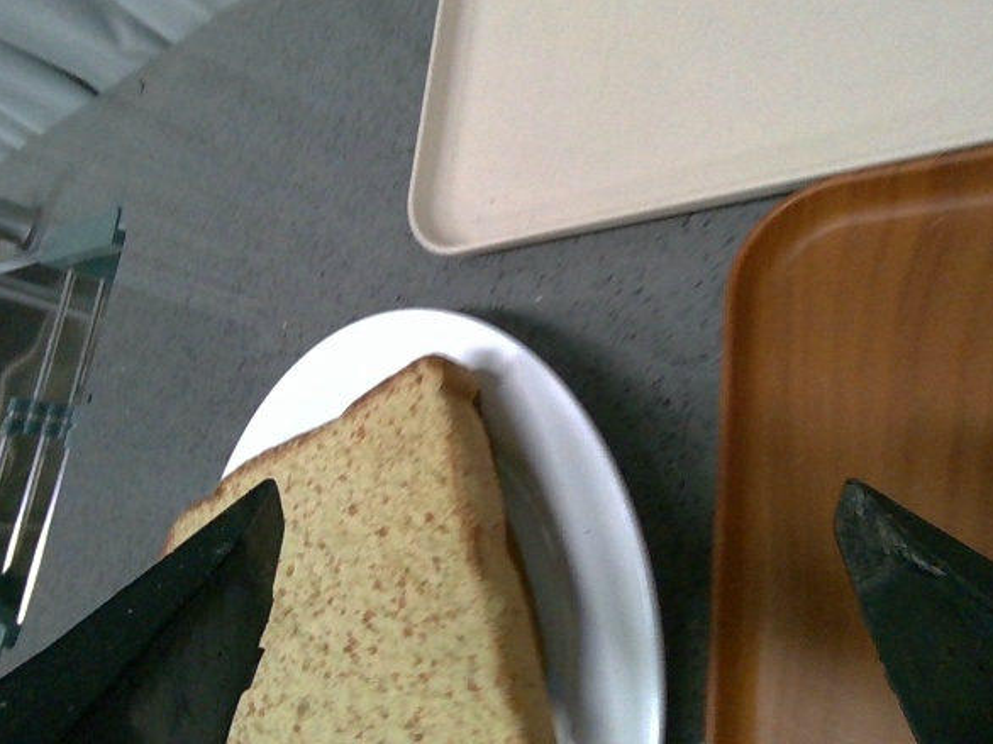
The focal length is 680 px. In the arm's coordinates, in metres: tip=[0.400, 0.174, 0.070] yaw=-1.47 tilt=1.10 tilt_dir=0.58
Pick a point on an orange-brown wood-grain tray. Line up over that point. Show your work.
Orange-brown wood-grain tray: at (878, 316)
Spot straight below the gripper: (783, 552)
Gap right in the picture ≈ 0.033 m
Gap up in the picture ≈ 0.056 m
Picture right, in the arm's axes = (cos(yaw), sin(yaw)) = (cos(-1.47), sin(-1.47)) = (0.101, -0.995)
Picture up, in the arm's axes = (-sin(yaw), cos(yaw)) = (0.995, 0.101)
Move = gap right * picture right + gap up * picture up = 0.033 * (0.101, -0.995) + 0.056 * (0.995, 0.101) = (0.059, -0.027) m
Goal = tip + move = (0.400, 0.174) + (0.059, -0.027) = (0.459, 0.147) m
Distance to move = sqrt(0.059^2 + (-0.027)^2) = 0.065 m
Lined up before moving (within 0.02 m)? 0.065 >= 0.02, so no
